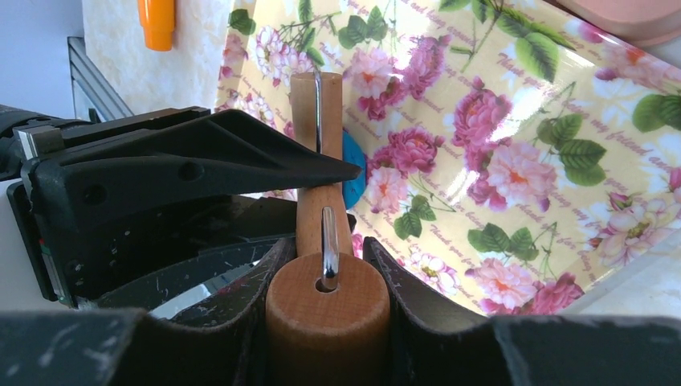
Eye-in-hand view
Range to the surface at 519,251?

Its depth is about 19.0 centimeters.

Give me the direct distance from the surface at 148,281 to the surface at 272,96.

The distance is about 18.4 centimeters.

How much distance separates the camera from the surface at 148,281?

The depth is 14.3 centimeters.

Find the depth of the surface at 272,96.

Roughly 28.4 centimeters from the viewpoint.

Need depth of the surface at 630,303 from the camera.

About 16.4 centimeters.

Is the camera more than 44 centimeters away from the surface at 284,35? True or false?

False.

